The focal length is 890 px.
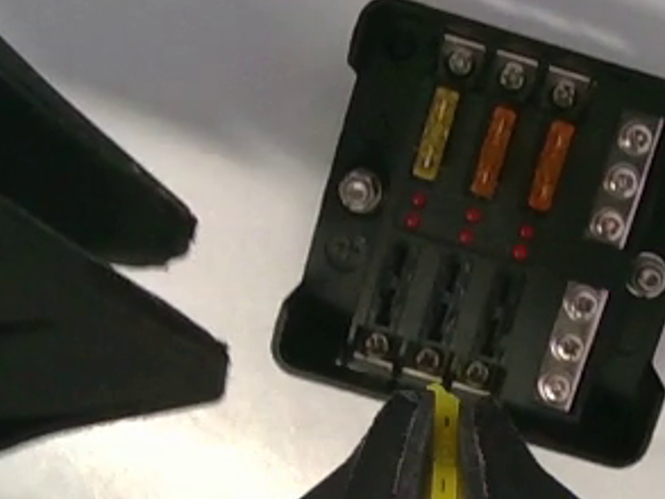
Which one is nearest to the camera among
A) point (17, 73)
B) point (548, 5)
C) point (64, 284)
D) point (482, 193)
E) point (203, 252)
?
point (64, 284)

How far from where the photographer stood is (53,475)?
25.0 centimetres

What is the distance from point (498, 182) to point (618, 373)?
0.053 metres

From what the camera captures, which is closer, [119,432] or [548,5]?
[548,5]

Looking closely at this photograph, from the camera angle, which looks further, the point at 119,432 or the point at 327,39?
the point at 119,432

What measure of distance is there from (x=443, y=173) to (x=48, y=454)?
5.31 inches

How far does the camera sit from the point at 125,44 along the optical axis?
0.759 feet

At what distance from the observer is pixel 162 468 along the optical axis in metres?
0.245

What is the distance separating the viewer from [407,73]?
0.194 meters

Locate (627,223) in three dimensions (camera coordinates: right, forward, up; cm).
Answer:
(6.5, 19.1, 0.6)

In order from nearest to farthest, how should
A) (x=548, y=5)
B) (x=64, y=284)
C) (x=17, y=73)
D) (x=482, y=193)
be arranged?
1. (x=64, y=284)
2. (x=17, y=73)
3. (x=482, y=193)
4. (x=548, y=5)

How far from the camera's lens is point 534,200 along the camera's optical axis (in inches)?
7.40

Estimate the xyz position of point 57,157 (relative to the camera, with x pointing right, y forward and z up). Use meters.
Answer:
(-0.049, 0.173, 0.017)

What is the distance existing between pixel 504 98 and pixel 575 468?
0.101 meters

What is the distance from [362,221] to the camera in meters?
0.206

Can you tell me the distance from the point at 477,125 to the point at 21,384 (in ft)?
0.341

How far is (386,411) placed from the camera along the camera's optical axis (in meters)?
0.131

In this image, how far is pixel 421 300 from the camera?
0.201 m

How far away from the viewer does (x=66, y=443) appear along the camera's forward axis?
248 millimetres

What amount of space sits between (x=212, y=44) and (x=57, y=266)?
10.5 centimetres

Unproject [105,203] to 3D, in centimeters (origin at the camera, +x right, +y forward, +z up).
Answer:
(-4.3, 18.2, 0.9)

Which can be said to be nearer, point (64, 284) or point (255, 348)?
point (64, 284)

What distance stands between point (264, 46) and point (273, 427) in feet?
0.319
